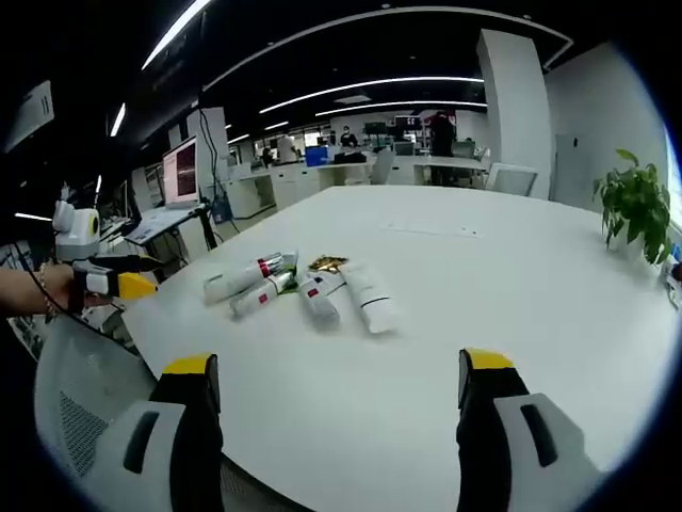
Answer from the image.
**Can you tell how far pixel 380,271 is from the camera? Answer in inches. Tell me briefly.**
Looking through the camera, pixel 380,271 is about 16.2 inches away.

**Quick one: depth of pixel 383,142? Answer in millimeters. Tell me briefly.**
The distance between the lens and pixel 383,142 is 5187 millimeters.

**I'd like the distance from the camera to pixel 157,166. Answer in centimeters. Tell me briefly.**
In this image, the depth of pixel 157,166 is roughly 378.2 centimeters.

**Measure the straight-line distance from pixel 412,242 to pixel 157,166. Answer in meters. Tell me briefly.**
The distance separating pixel 412,242 and pixel 157,166 is roughly 5.965 meters.

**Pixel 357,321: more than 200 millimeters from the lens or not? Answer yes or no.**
Yes.

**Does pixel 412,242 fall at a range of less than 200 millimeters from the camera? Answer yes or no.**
No.

